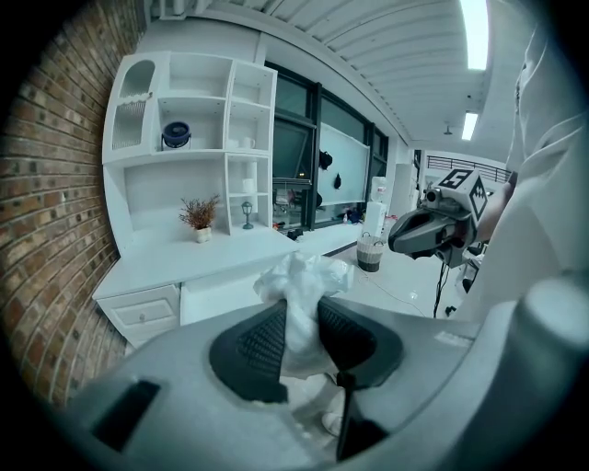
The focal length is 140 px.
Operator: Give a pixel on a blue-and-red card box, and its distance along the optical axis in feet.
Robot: I can't answer that: there isn't a blue-and-red card box in the photo.
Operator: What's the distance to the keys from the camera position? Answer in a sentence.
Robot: I can't find the keys in this picture.
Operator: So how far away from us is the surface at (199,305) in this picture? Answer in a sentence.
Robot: It's roughly 1.5 feet from the lens.
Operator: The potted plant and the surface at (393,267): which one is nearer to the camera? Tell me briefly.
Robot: Closer: the potted plant
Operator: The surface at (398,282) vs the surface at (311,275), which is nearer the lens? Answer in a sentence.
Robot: I'd say the surface at (311,275).
